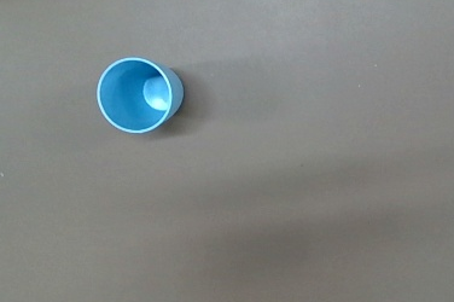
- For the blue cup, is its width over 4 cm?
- yes
